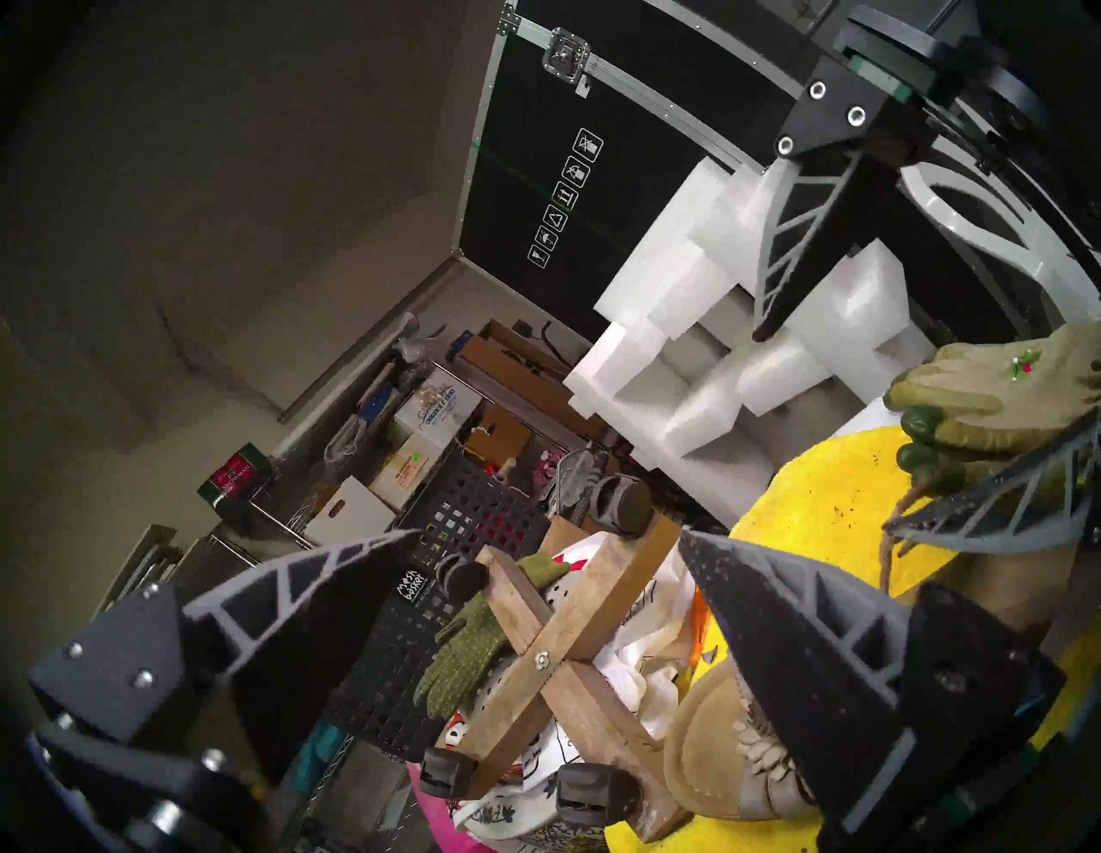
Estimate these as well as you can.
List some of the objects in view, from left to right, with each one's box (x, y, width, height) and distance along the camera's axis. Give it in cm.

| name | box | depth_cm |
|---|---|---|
| white cardboard box | [304, 477, 91, 68] | 185.5 |
| black plastic basket | [324, 445, 225, 317] | 72.6 |
| white cardboard box | [369, 433, 74, 79] | 208.9 |
| white cardboard box | [391, 368, 91, 82] | 224.4 |
| green glove | [414, 553, 155, 167] | 45.7 |
| wooden cross stand | [457, 514, 229, 327] | 33.4 |
| brown cardboard box | [458, 321, 148, 118] | 287.8 |
| brown cardboard box | [466, 404, 66, 65] | 229.1 |
| brown cardboard box | [539, 515, 49, 42] | 74.7 |
| gray shoe | [550, 448, 57, 77] | 191.0 |
| yellow cloth | [606, 427, 495, 426] | 28.6 |
| beige sandal | [664, 658, 153, 162] | 17.8 |

